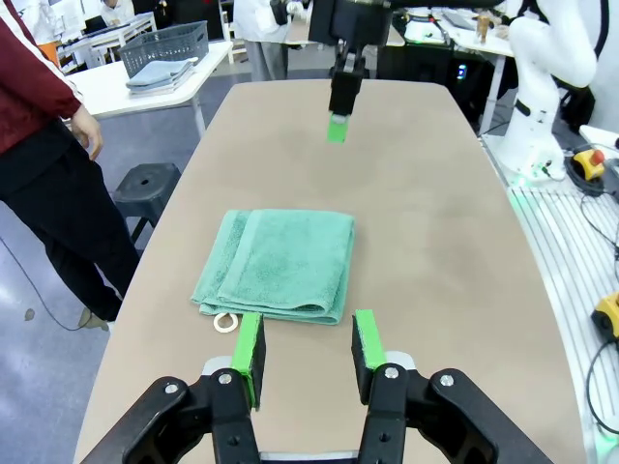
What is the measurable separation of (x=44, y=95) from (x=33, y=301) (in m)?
1.468

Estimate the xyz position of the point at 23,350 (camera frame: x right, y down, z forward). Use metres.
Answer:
(-1.410, 0.556, 1.266)

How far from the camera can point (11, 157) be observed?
55.0 centimetres

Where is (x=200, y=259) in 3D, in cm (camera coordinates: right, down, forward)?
(-15.4, 3.0, 49.0)

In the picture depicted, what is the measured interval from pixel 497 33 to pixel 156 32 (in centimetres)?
201.7

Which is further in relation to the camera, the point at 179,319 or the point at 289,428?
the point at 179,319

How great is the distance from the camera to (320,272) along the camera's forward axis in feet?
1.521

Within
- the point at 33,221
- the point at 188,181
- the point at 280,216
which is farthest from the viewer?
the point at 33,221

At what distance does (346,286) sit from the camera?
17.61 inches

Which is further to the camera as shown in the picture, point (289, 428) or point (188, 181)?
point (188, 181)

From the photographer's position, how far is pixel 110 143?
8.224 feet

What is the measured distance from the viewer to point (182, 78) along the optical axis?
0.970 meters

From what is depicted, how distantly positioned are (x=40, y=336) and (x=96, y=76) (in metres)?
1.255

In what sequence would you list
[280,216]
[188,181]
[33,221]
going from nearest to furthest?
[280,216] < [188,181] < [33,221]

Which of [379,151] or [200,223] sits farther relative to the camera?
[379,151]

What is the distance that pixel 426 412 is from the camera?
9.2 centimetres

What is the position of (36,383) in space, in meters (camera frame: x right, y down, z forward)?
(-1.247, 0.665, 1.163)

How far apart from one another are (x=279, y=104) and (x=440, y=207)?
479mm

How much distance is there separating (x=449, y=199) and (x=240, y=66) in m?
3.431

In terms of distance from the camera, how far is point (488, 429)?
0.072 m

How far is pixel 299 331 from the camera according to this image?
407mm

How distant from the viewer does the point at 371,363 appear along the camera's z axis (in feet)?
0.354

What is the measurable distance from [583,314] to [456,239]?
14.03 inches
